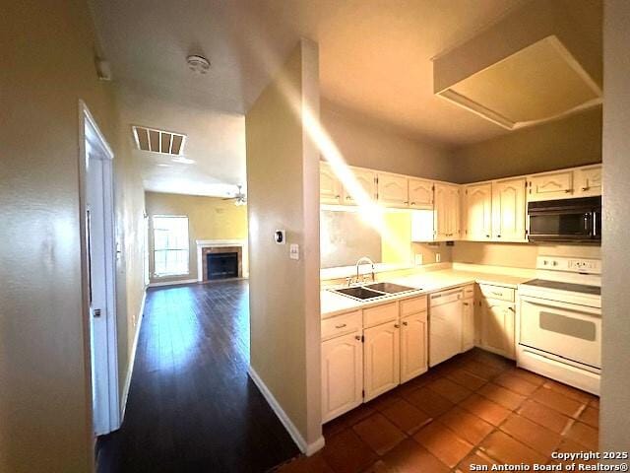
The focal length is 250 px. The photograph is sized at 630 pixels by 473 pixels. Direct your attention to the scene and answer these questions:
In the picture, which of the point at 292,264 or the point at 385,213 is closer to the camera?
the point at 292,264

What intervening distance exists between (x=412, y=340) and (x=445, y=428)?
0.70m

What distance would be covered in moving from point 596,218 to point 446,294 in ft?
5.23

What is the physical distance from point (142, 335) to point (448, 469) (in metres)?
4.06

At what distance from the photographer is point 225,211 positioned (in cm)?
820

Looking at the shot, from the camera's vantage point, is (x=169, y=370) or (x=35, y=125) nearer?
(x=35, y=125)

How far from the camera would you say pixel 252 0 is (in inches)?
52.9

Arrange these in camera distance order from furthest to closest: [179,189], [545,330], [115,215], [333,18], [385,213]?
[179,189] → [385,213] → [545,330] → [115,215] → [333,18]

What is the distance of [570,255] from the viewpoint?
281cm

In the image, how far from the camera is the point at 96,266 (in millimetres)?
1825

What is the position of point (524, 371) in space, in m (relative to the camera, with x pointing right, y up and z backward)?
(2.22, -1.43, -2.67)

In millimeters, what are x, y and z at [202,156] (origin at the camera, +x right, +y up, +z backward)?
(-1769, 1259, -3943)

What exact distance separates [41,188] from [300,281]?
1.30 metres

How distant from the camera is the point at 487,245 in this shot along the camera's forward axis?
11.5 feet

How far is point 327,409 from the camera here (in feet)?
6.31

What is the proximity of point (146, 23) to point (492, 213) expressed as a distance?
12.6 feet

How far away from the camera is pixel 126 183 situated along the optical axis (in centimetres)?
288

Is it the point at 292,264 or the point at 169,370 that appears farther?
the point at 169,370

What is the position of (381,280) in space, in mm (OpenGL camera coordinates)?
(814, -537, -3078)

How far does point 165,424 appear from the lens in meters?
2.02

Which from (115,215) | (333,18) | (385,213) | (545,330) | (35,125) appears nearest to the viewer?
(35,125)

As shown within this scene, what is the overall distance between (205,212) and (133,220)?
423 centimetres

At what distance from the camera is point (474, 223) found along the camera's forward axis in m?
3.42
